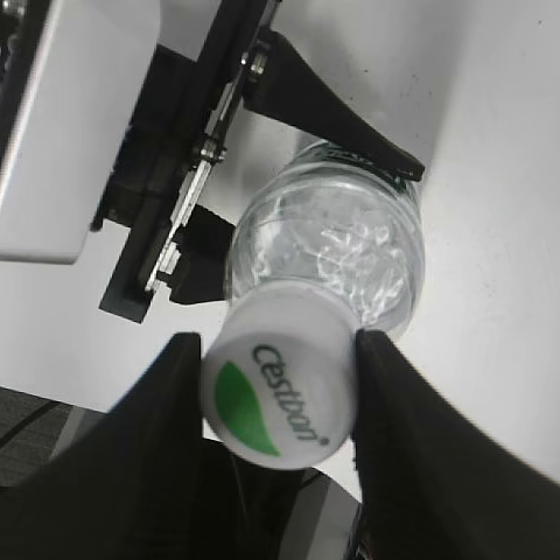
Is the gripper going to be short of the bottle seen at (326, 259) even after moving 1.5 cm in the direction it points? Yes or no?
yes

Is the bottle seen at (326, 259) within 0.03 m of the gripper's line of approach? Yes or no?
yes

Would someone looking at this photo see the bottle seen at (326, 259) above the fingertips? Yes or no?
yes

